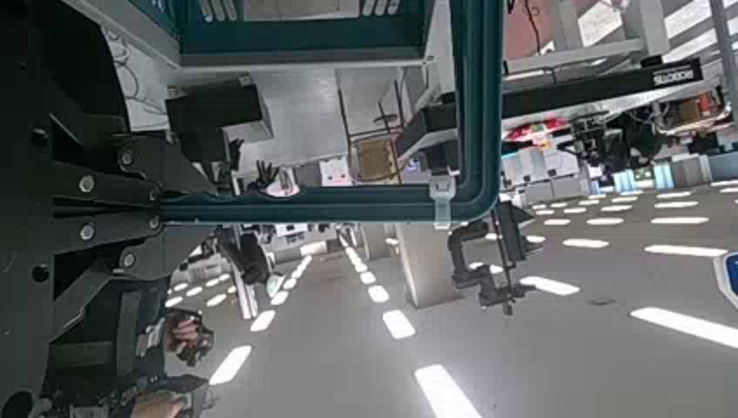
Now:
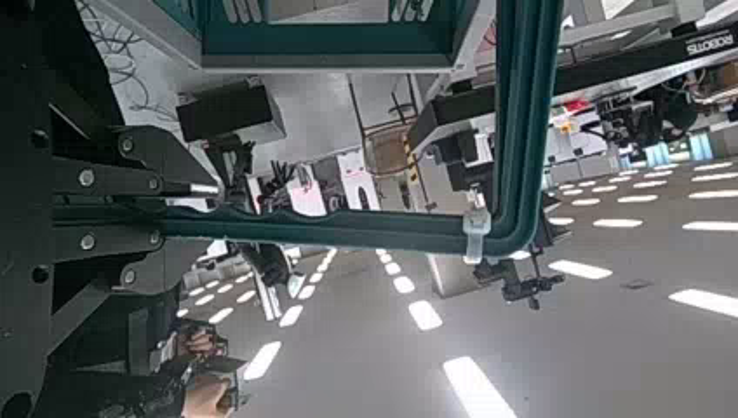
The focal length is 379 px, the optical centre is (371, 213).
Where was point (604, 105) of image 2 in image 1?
[579, 126]
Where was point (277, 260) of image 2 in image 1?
[258, 259]
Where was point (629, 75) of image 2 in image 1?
[602, 99]
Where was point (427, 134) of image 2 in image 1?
[415, 141]
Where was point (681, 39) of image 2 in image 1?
[649, 70]
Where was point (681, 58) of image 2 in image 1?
[648, 87]
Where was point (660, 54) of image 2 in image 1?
[630, 82]
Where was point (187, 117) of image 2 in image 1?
[175, 111]
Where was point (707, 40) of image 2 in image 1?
[671, 73]
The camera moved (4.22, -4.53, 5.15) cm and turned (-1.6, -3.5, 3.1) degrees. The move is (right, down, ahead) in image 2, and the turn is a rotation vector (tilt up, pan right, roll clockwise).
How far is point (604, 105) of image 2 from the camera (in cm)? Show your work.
Same point in image 1: (579, 126)
Lens distortion: small
Corrected for the turn = (579, 126) rotated by (1.6, 3.5, -3.1) degrees = (606, 99)
Parallax in y = 99 - 105 = -6 px, too small to triangulate
Estimated depth ≈ 180.3 cm
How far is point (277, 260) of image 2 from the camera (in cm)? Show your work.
Same point in image 1: (258, 259)
Lens distortion: small
Corrected for the turn = (258, 259) rotated by (1.6, 3.5, -3.1) degrees = (285, 253)
Parallax in x = 285 - 277 = 8 px, too small to triangulate
Estimated depth ≈ 245.5 cm
